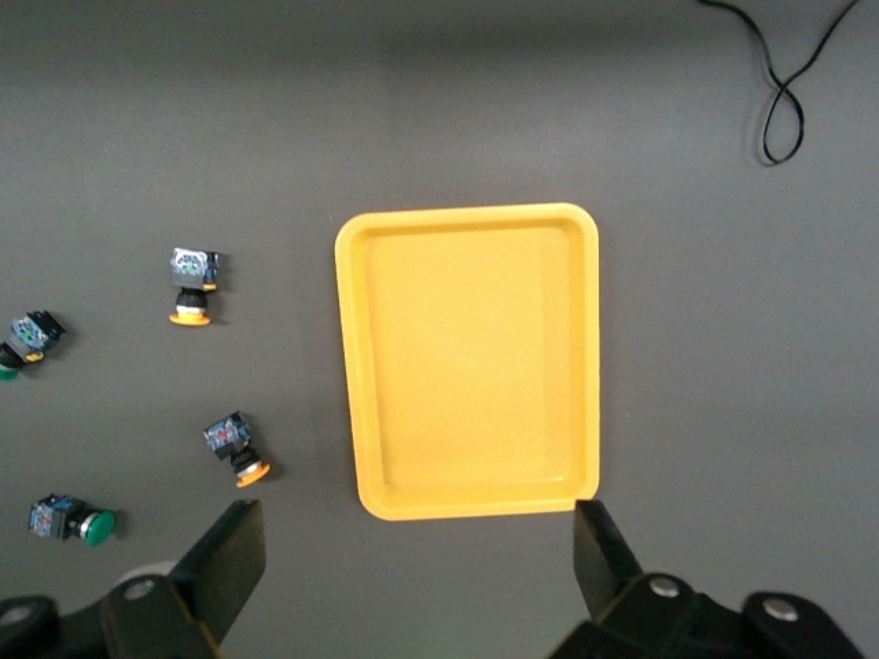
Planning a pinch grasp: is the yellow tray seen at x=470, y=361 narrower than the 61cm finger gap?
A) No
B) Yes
B) Yes
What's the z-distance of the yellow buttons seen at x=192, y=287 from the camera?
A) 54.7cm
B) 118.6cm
A) 54.7cm
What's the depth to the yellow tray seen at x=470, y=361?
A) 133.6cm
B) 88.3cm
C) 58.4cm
C) 58.4cm
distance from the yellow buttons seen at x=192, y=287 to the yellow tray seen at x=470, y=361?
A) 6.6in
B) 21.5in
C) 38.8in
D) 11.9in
D) 11.9in
